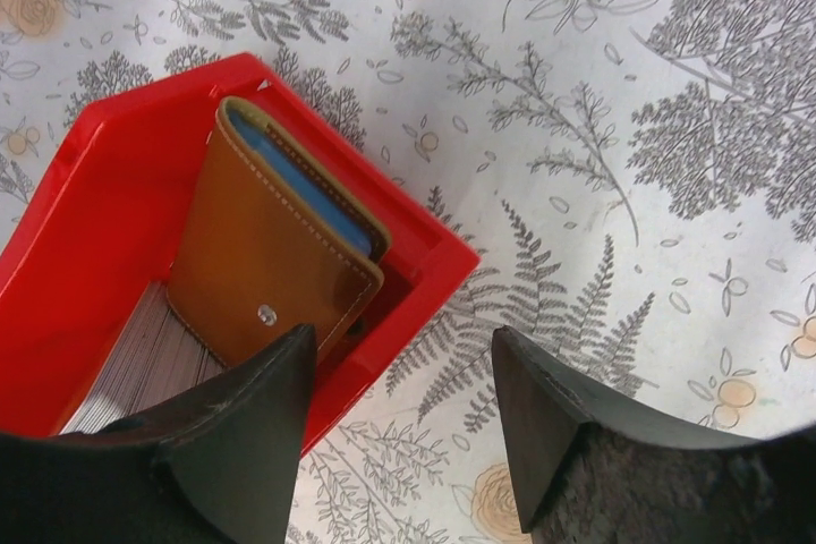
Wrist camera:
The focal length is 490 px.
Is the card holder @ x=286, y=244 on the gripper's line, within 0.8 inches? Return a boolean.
False
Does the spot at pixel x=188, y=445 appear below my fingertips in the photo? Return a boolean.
True
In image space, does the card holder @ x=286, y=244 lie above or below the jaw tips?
Above
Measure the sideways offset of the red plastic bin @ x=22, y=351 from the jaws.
Left: 5.5 inches
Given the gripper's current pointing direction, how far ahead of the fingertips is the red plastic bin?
0.4 inches
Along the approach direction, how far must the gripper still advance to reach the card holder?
1.0 inches
